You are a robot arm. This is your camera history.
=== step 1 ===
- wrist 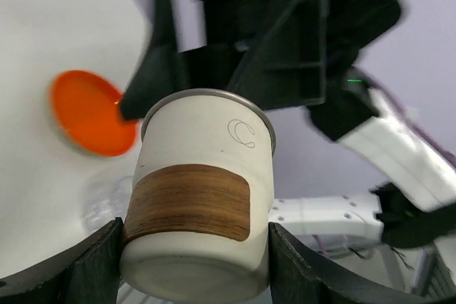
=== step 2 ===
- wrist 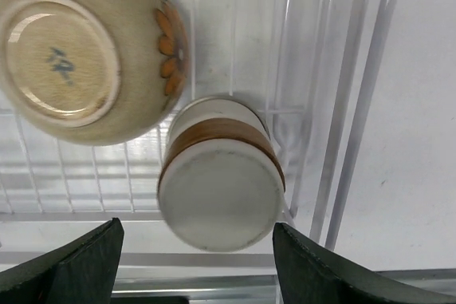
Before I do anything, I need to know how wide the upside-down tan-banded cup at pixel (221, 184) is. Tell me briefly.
Around 6.2 centimetres, I'd say.
